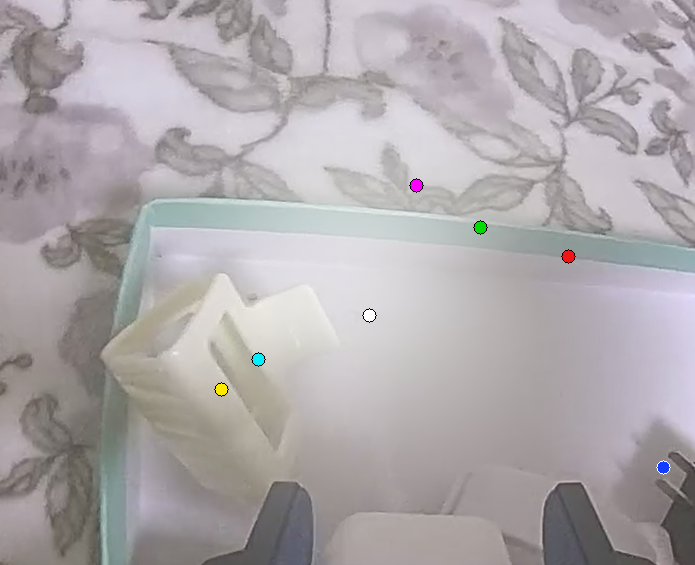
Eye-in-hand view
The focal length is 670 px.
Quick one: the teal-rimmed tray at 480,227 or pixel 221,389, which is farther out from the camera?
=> the teal-rimmed tray at 480,227
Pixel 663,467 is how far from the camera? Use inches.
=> ~8.6 inches
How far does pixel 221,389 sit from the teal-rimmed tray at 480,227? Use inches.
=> ~3.9 inches
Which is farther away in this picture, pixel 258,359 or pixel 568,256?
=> pixel 568,256
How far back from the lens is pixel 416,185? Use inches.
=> ~9.6 inches
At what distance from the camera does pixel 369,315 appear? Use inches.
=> ~8.5 inches
